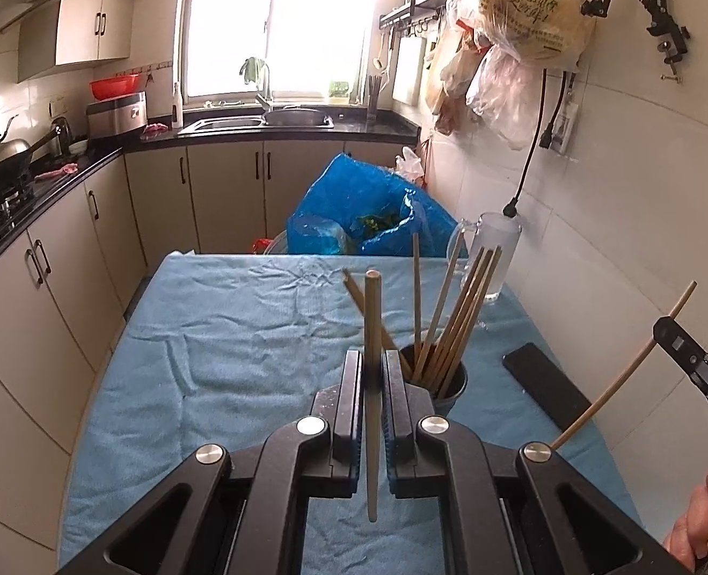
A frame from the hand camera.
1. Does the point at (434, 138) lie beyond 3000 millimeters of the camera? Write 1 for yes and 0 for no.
0
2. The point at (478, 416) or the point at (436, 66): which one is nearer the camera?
The point at (478, 416) is nearer the lens.
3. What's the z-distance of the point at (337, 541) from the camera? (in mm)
About 256 millimeters from the camera.
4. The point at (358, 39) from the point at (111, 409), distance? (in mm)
They're about 2079 millimeters apart.
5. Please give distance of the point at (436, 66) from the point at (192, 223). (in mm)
Approximately 1320 millimeters.
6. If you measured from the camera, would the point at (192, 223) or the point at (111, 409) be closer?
The point at (111, 409) is the nearer one.
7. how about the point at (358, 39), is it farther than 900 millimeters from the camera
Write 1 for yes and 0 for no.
1
